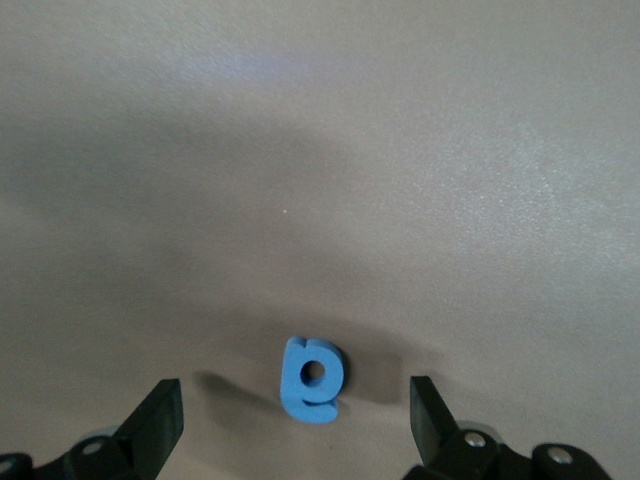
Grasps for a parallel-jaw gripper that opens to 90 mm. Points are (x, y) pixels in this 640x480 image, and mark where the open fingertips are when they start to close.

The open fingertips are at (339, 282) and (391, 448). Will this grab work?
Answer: No

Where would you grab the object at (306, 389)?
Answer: [[256, 372], [370, 382]]

